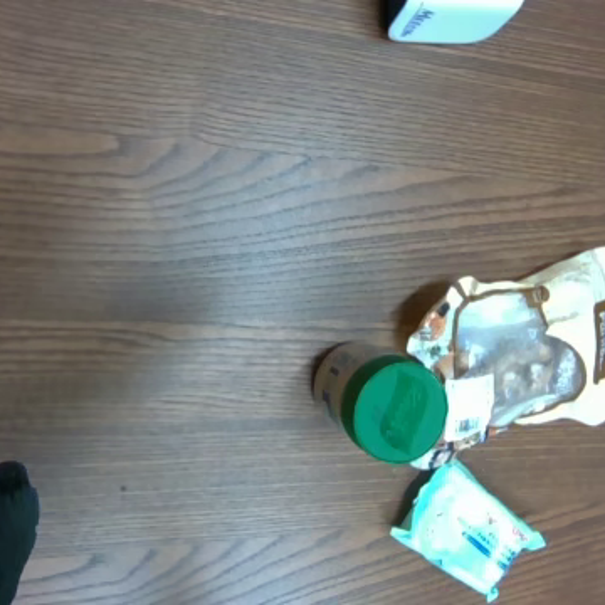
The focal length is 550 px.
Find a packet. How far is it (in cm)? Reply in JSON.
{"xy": [462, 530], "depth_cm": 43.5}
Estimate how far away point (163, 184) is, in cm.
36.7
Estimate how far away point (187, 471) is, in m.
0.387
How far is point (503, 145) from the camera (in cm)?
44.2
